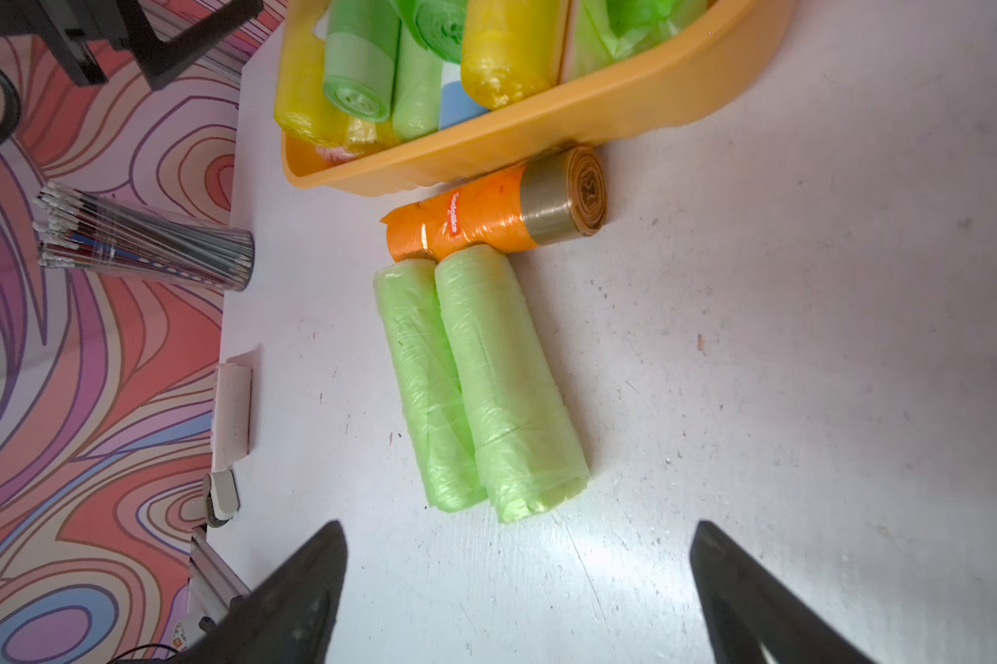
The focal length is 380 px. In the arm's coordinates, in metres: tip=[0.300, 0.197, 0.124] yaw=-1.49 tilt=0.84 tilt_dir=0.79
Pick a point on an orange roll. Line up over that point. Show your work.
Orange roll: at (482, 218)
Going straight down, the gripper lands at: (656, 467)
Error right in the picture ≈ -0.079 m
Error up in the picture ≈ 0.126 m
Picture right, in the arm's axes = (cos(yaw), sin(yaw)) = (cos(-1.49), sin(-1.49)) = (0.081, -0.997)
Picture up, in the arm's axes = (-sin(yaw), cos(yaw)) = (0.997, 0.081)
Move = error right * picture right + error up * picture up = -0.079 * (0.081, -0.997) + 0.126 * (0.997, 0.081) = (0.119, 0.089) m
Target = tip + move = (0.300, 0.197) + (0.119, 0.089) = (0.419, 0.286) m
Length of the move = sqrt(0.119^2 + 0.089^2) = 0.149 m
Lined up before moving (within 0.02 m)? 0.149 >= 0.02, so no
